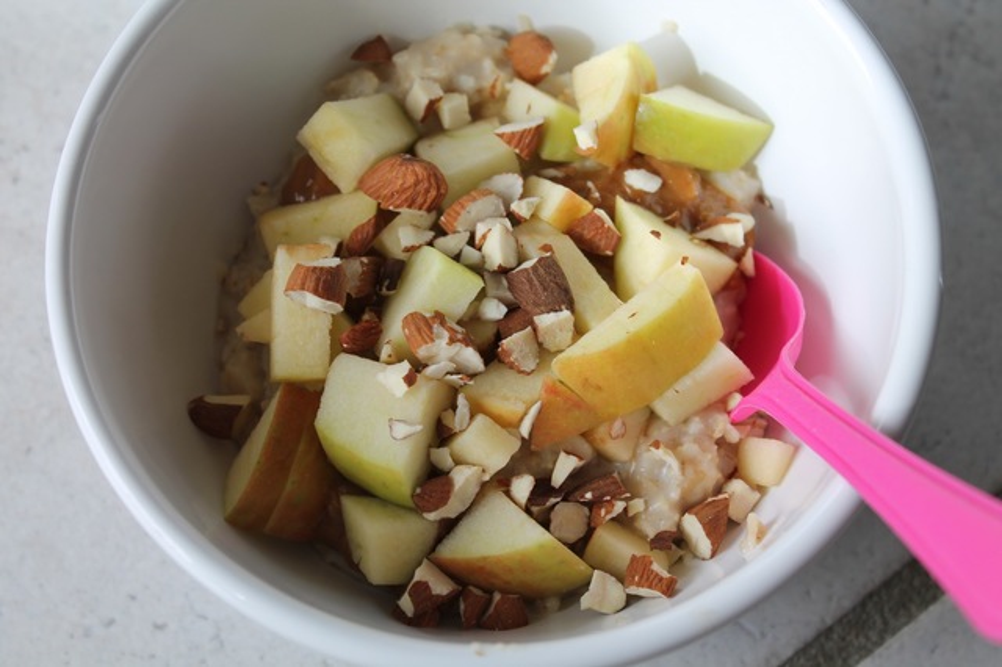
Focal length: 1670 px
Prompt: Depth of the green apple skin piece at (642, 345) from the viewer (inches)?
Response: 10.7 in

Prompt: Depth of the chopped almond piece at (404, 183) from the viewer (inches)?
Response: 11.3 in

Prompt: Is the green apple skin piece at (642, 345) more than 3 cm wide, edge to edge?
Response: No

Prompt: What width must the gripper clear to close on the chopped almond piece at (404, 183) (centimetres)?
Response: 1.0 cm

